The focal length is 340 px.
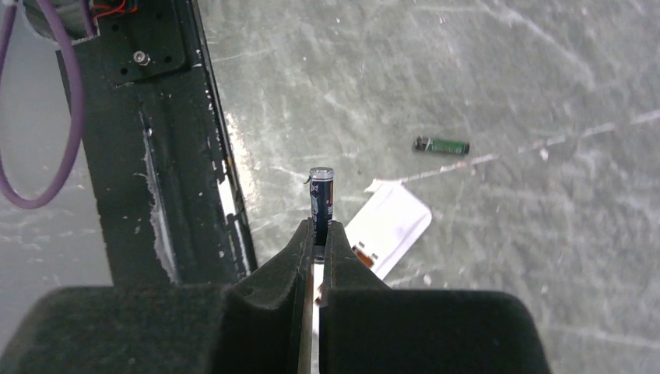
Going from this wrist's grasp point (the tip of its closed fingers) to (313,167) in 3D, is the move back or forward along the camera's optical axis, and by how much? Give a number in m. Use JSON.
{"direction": "forward", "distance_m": 0.138}

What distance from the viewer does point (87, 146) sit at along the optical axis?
292 mm

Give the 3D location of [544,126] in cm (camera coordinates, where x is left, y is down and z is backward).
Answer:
(-17.4, -4.9, -28.0)

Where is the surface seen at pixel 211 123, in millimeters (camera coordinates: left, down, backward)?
(108, -54, -292)

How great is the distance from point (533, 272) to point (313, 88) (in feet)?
0.782

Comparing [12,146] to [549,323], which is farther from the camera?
[12,146]

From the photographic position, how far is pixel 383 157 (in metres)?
0.285

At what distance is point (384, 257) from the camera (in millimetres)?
260

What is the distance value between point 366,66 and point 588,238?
0.759ft

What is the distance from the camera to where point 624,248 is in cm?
27.2

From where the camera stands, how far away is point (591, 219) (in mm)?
274

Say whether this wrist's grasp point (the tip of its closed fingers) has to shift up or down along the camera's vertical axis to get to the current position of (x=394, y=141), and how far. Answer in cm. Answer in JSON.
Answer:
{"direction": "up", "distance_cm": 5.6}

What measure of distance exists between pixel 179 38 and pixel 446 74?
232mm

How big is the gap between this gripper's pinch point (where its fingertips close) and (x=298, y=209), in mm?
139

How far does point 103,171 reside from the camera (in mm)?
290

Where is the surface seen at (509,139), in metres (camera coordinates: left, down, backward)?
(-0.145, -0.039, -0.281)

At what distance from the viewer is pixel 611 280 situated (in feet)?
0.888

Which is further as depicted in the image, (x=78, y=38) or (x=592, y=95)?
(x=78, y=38)

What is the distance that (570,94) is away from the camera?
281 mm

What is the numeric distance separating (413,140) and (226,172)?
16.2 centimetres

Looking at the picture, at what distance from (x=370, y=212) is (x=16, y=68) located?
0.340 m

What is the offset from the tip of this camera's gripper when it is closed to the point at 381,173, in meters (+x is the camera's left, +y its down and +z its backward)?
(-0.044, -0.029, -0.135)

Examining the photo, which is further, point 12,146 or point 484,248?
point 12,146

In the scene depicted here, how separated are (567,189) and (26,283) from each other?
18.35 inches

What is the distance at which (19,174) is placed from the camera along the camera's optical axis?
0.295 metres
